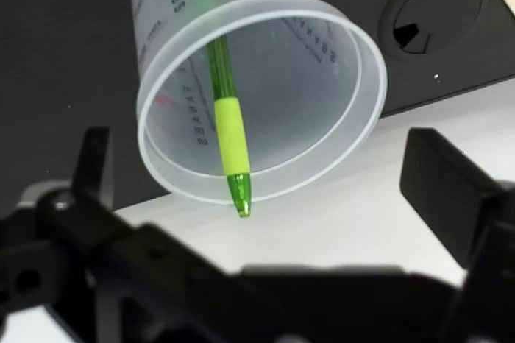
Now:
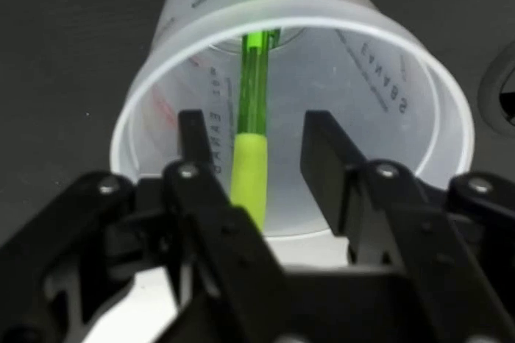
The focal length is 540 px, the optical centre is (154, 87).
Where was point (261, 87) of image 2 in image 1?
[225, 61]
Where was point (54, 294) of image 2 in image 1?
on the gripper
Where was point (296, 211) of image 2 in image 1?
[266, 150]
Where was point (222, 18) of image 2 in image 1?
[206, 21]
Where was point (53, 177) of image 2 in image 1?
[43, 166]
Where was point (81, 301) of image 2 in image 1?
on the gripper
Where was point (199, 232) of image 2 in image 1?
on the gripper
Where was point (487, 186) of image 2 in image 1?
on the gripper
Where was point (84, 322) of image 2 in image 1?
on the gripper
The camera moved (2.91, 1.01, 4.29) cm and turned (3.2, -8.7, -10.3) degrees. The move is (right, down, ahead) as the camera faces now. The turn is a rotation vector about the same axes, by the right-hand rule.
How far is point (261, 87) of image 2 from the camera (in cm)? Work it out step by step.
Same point in image 1: (225, 61)
Lens distortion: small
Without the rotation = (225, 61) rotated by (-3.2, 8.7, 10.3) degrees = (311, 112)
Parallax in x = 311 - 261 = 50 px
Pixels from centre = 311 - 154 = 157 px
Depth = (focal length · move right - pixels from centre · move ahead) / parallax = (540 · 2.91 - 157 · 4.29) / 50 = (1571.4 - 673.53) / 50 = 897.87 / 50 = 18.0 cm
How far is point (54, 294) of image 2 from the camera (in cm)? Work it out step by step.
Same point in image 1: it moves with the camera, so can't triangulate
Depth ≈ 9.3 cm
